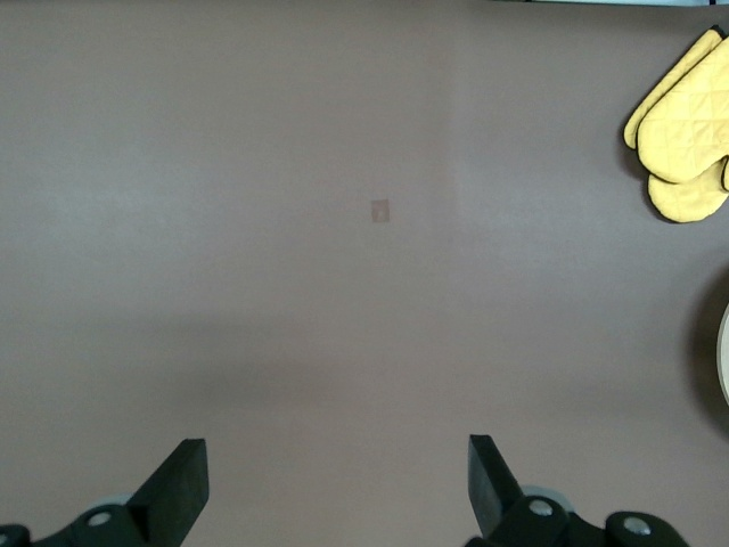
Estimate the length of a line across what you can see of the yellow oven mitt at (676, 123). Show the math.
Physical span ≈ 20.0 cm
Edges: (676, 63), (676, 221)
Span in pixels = 221 - 63 = 158 px
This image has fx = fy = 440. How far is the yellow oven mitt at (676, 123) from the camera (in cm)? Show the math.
Distance = focal length × physical span / span in pixels = 440 × 20.0 / 158 = 55.7 cm
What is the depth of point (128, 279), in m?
0.593
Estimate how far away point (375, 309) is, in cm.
58.9
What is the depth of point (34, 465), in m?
0.608
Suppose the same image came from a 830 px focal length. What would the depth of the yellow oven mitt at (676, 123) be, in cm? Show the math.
Distance = focal length × physical span / span in pixels = 830 × 20.0 / 158 = 105.1 cm
